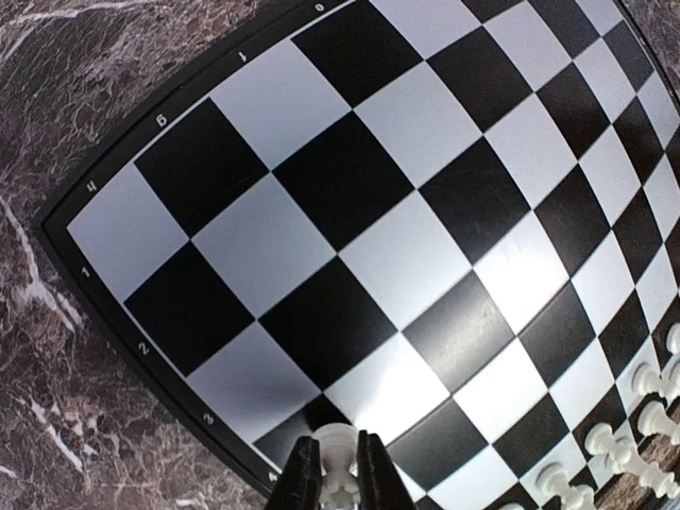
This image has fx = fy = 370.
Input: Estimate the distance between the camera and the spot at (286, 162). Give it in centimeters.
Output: Its depth is about 11 centimetres.
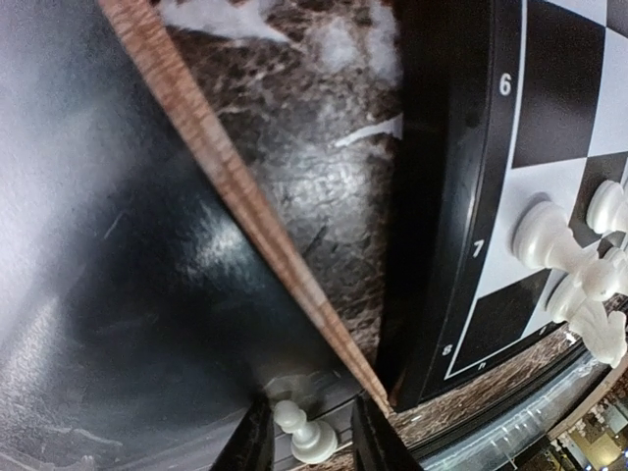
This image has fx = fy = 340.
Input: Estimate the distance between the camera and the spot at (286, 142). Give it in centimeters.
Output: Its depth is about 6 centimetres.
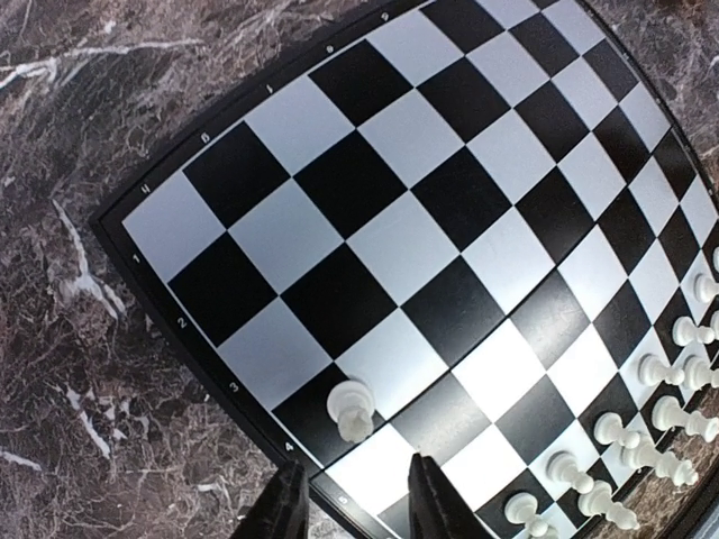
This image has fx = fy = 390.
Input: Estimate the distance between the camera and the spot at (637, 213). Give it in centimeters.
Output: Its depth is about 15 centimetres.
